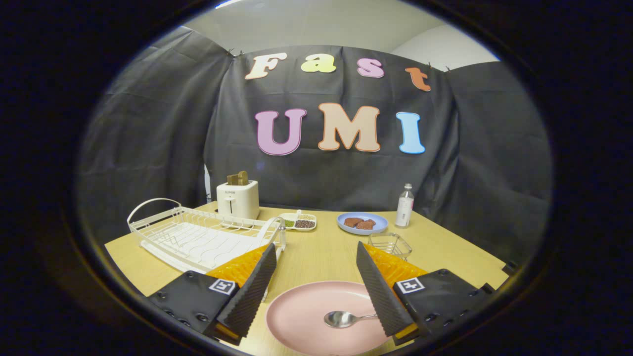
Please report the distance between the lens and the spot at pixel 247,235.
45.6 cm

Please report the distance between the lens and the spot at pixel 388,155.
86.4 cm

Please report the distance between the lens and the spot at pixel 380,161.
87.0 cm

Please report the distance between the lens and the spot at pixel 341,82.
77.2 cm

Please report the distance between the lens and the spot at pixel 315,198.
90.6 cm

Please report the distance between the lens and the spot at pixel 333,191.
89.9 cm

